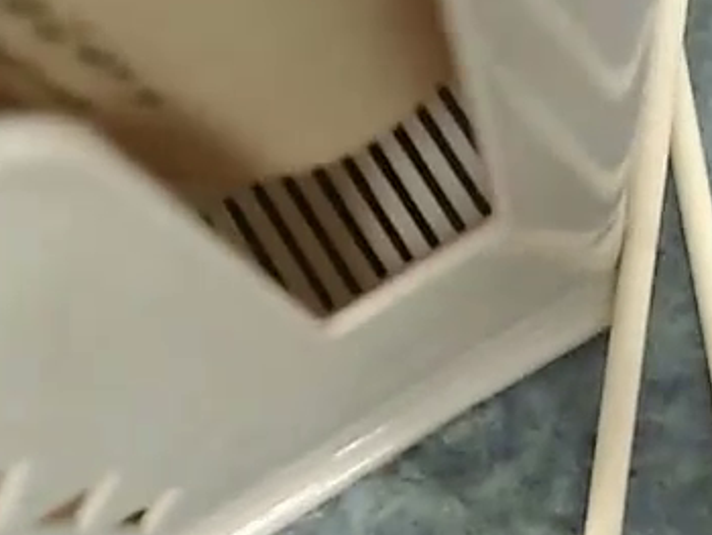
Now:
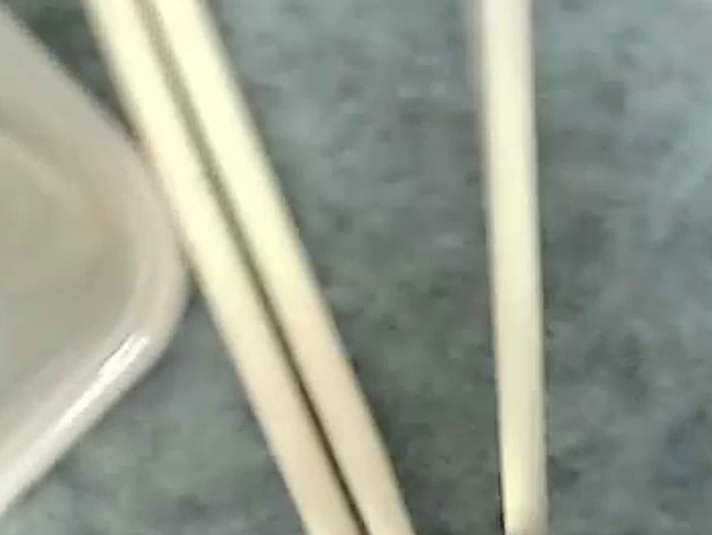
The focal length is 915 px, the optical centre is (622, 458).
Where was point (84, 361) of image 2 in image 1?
[543, 330]
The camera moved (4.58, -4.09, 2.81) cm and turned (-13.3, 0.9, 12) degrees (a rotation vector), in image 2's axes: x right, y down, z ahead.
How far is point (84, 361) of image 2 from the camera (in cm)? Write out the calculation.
Match in image 1: (543, 330)
Lens distortion: small
With the camera's turn undone = (543, 330) rotated by (13.3, -0.9, -12) degrees = (474, 126)
Disparity in x = 474 - 84 = 390 px
Pixels from centre = 474 - 622 = -148 px
Depth = (focal length × move right - pixels from centre × move ahead) / disparity = (915 × 4.58 - (-148) × 2.81) / 390 = (4190.7 - (-415.88)) / 390 = 4606.58 / 390 = 11.8 cm
